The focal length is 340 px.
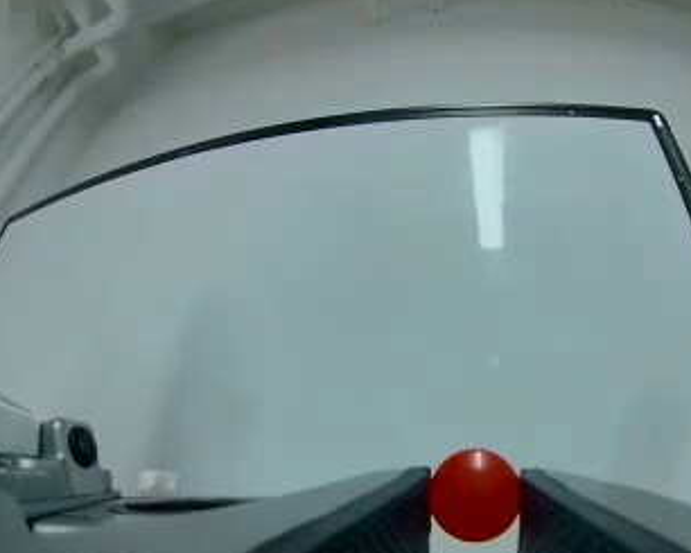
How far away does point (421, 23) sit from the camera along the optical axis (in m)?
1.253

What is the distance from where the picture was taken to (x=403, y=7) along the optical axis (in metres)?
1.384

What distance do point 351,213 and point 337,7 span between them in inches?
71.64

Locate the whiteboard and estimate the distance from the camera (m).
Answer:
[371,305], 0.244 m

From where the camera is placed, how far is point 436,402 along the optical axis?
195 mm

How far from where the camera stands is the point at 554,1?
1.182 metres

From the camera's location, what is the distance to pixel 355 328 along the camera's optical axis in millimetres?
240

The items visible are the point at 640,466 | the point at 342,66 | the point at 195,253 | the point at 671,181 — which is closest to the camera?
the point at 640,466

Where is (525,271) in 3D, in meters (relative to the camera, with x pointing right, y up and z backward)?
(0.122, 0.005, -0.213)

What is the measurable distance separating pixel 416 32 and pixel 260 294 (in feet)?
4.542

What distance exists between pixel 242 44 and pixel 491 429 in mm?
2023

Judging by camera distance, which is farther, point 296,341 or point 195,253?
point 195,253

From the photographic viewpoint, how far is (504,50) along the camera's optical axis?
1008 millimetres

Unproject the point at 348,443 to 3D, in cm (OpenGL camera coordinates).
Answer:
(-0.2, -10.3, -20.3)

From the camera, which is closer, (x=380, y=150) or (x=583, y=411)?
(x=583, y=411)

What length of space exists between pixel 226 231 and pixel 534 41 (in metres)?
1.308

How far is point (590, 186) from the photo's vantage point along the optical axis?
8.97 inches

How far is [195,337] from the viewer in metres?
0.289
